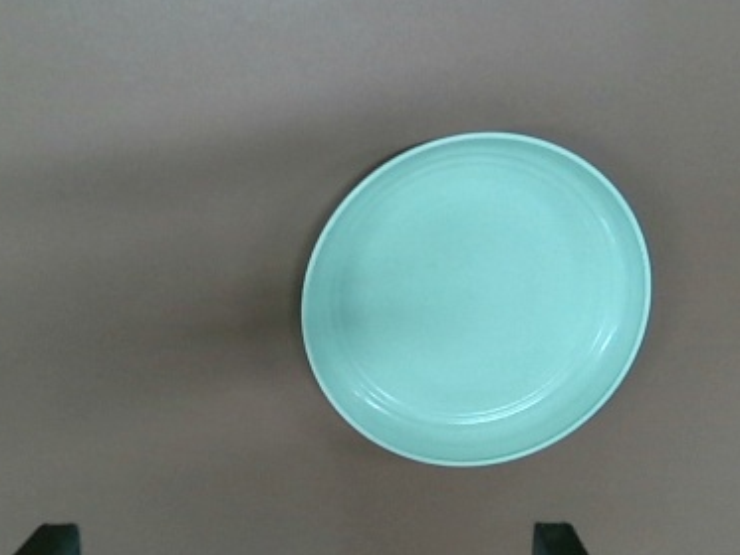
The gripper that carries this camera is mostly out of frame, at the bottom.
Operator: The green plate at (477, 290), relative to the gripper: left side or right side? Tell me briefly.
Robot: From what I can see, right.
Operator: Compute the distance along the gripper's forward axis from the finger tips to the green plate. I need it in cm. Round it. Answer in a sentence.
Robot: That'd be 28 cm.
